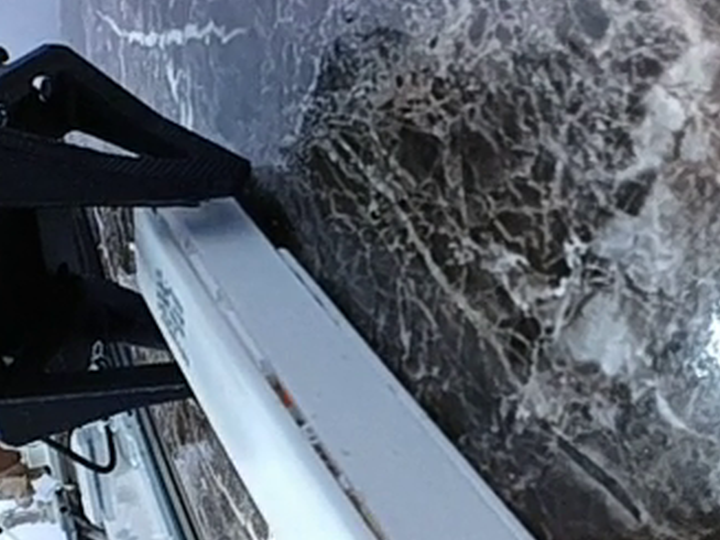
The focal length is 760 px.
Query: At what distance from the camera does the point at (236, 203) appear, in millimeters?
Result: The point at (236, 203) lies at roughly 194 mm from the camera.
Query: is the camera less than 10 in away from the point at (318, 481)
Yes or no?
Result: yes
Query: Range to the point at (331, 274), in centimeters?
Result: The point at (331, 274) has a depth from the camera of 16.1 cm.
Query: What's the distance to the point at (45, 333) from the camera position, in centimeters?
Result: The camera sees the point at (45, 333) at a depth of 21.1 cm.
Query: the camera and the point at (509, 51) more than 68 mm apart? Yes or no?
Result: yes
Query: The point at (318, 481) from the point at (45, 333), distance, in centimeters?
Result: The Euclidean distance from the point at (318, 481) to the point at (45, 333) measures 13.2 cm.
